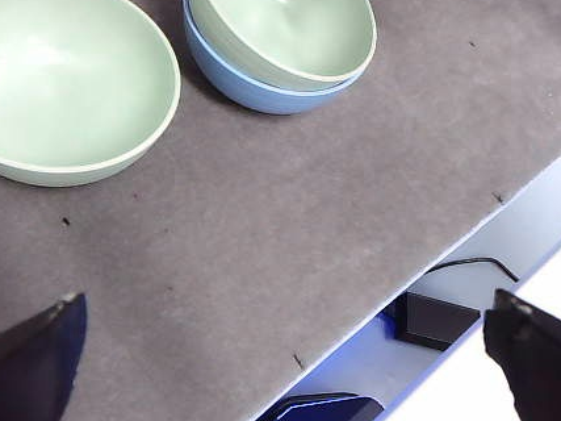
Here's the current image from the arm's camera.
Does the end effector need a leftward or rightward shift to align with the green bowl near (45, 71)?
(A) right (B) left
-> B
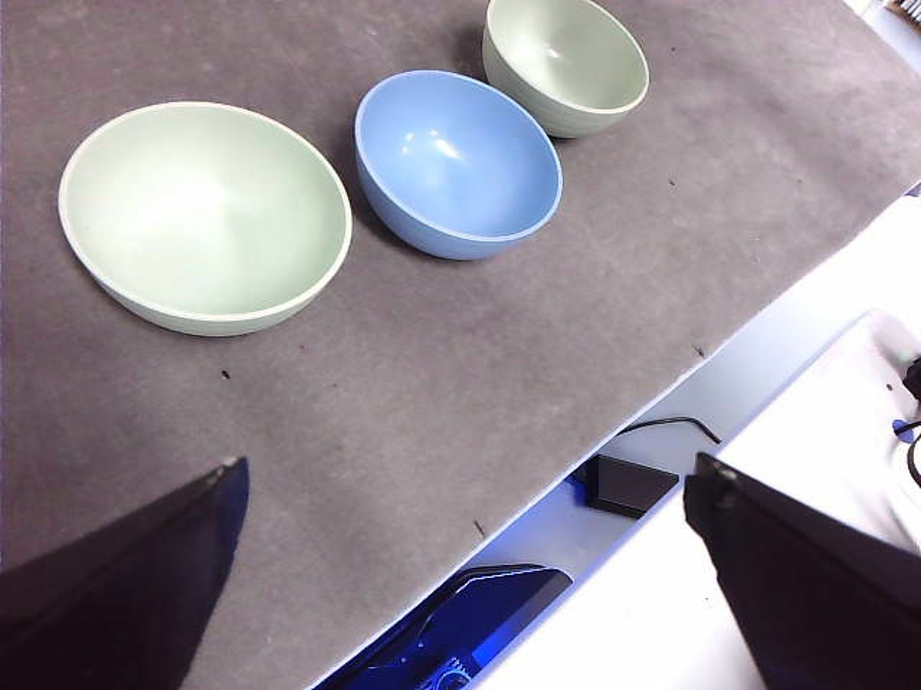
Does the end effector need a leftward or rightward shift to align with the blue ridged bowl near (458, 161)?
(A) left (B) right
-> A
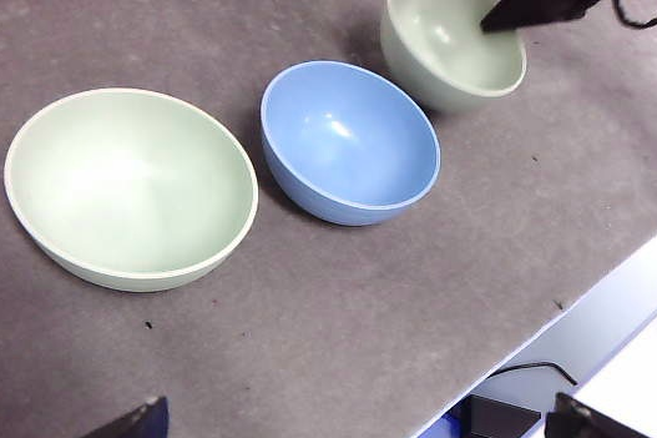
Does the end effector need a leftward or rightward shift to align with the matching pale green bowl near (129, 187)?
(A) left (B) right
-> A
